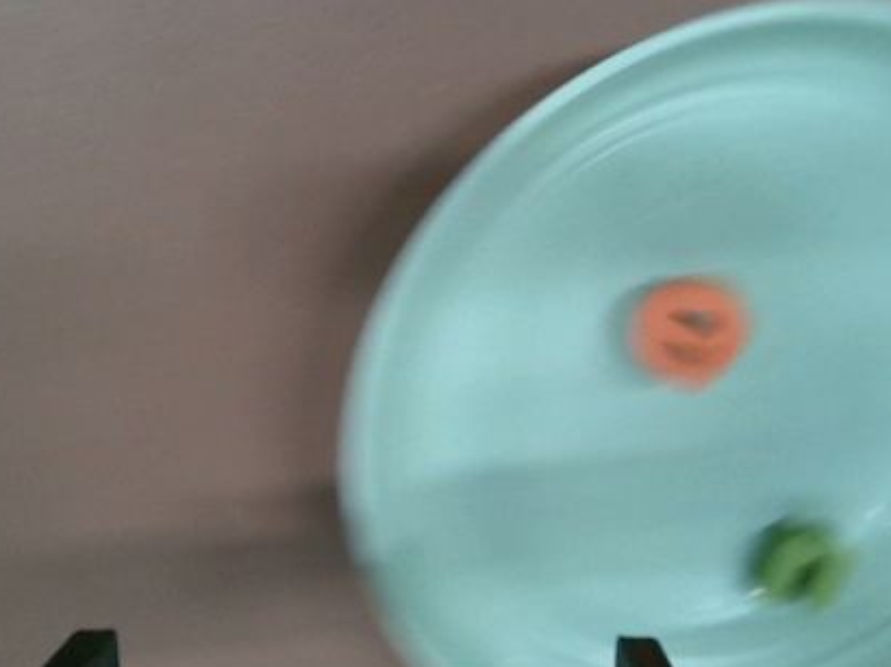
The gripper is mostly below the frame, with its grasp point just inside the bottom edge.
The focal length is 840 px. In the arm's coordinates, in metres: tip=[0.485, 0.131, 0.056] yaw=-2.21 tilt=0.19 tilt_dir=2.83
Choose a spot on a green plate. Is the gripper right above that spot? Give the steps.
Green plate: at (889, 170)
Spot straight below the gripper: (372, 558)
Offset right in the image ≈ 0.124 m
Offset up in the image ≈ 0.087 m
Image right, in the arm's axes = (cos(yaw), sin(yaw)) = (cos(-2.21), sin(-2.21)) = (-0.597, -0.803)
Image up, in the arm's axes = (-sin(yaw), cos(yaw)) = (0.803, -0.597)
Move = offset right × image right + offset up × image up = 0.124 × (-0.597, -0.803) + 0.087 × (0.803, -0.597) = (-0.004, -0.152) m
Goal = tip + move = (0.485, 0.131) + (-0.004, -0.152) = (0.481, -0.021) m
Length of the move = √((-0.004)² + (-0.152)²) = 0.152 m
Lined up (within 0.02 m)? 0.152 ≥ 0.02, so no
